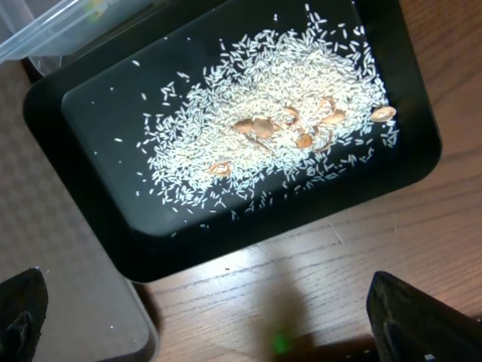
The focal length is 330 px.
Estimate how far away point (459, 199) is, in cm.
27.5
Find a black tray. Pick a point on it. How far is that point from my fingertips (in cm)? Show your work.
Where the fingertips would meet: at (202, 299), depth ≈ 9.5 cm
Black tray: at (75, 125), depth ≈ 28.7 cm
Ahead = object depth - fingertip depth = 28.7 - 9.5 = 19.2 cm
Right of the fingertips ≈ -11.2 cm
Down from the fingertips ≈ -8.3 cm
Distance = sqrt(ahead^2 + right^2 + down^2) = sqrt(19.2^2 + (-11.2)^2 + (-8.3)^2) = 23.7 cm
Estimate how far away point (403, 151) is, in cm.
26.2
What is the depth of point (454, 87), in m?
0.249
